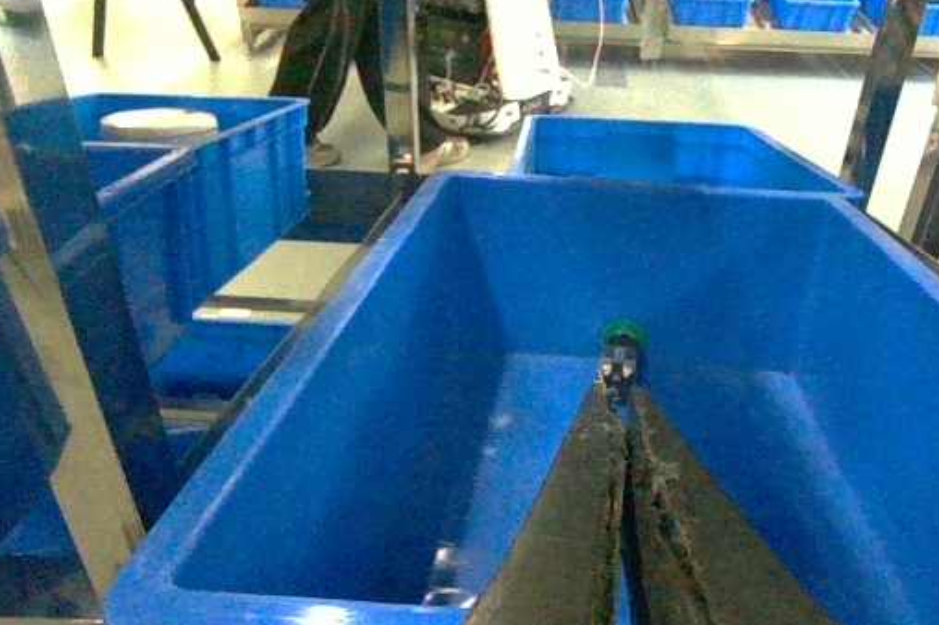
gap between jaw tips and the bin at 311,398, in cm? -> 24.6 centimetres
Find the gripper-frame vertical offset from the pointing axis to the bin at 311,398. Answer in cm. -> down 14.7 centimetres
